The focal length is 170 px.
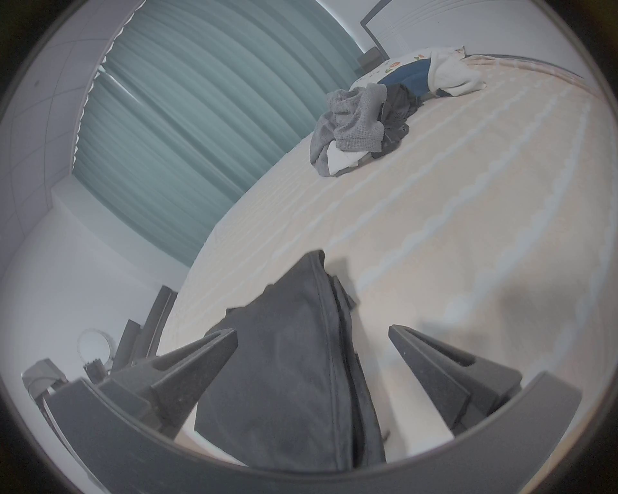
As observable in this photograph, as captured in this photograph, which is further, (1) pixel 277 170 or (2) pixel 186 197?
(2) pixel 186 197

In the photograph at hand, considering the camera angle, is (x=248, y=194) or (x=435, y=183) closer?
(x=435, y=183)

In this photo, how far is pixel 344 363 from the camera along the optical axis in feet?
0.384

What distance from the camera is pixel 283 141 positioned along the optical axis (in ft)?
4.355

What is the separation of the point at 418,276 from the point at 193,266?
1.311 m

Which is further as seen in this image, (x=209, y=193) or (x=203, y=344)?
(x=209, y=193)

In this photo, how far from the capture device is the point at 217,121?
3.714ft

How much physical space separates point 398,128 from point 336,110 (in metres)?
0.130

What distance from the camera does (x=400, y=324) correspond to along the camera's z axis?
117mm

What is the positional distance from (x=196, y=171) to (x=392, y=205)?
187.2cm

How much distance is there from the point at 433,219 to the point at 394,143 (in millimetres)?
189

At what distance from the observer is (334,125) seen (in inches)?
13.06

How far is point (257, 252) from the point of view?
0.385 metres

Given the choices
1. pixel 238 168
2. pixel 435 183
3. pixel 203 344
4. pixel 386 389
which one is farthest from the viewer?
pixel 238 168

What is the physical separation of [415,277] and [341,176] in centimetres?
26.7

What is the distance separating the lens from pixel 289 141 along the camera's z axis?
1336 mm

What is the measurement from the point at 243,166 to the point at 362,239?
1.615m

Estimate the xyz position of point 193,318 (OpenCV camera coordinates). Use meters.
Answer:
(-0.379, 0.237, 0.458)

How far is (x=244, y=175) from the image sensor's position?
1.505 m

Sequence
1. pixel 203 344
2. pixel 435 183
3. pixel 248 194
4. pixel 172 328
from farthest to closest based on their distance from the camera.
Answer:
pixel 248 194 > pixel 172 328 > pixel 435 183 > pixel 203 344

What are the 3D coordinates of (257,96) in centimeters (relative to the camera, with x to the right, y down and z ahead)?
(-41.7, -124.1, 104.5)

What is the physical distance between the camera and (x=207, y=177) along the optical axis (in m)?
1.459

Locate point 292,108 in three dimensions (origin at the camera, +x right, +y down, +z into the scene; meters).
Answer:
(-0.133, -1.161, 1.146)
